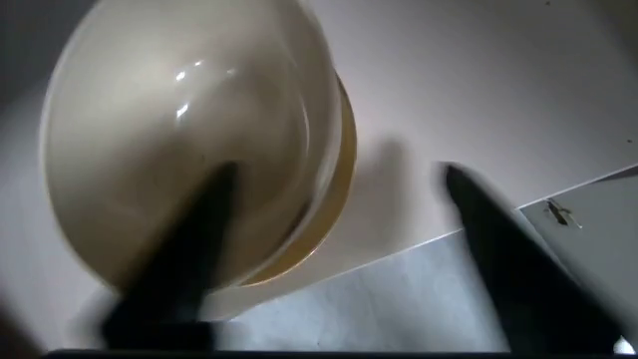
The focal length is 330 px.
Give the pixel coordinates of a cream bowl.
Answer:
(179, 150)

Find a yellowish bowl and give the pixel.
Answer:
[343, 130]

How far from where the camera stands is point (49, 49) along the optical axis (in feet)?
1.049
